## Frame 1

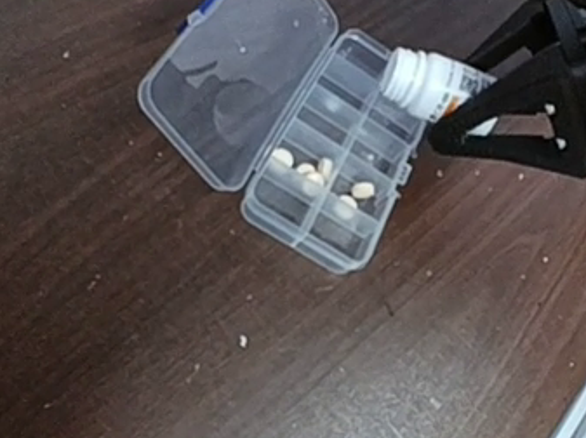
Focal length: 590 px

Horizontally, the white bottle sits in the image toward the right.
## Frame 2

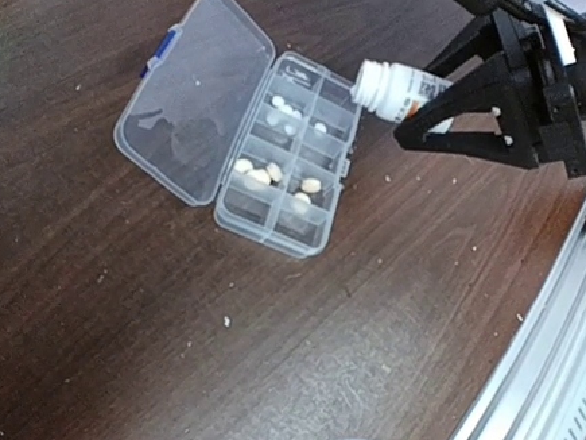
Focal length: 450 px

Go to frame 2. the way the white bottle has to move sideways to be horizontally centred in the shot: left.
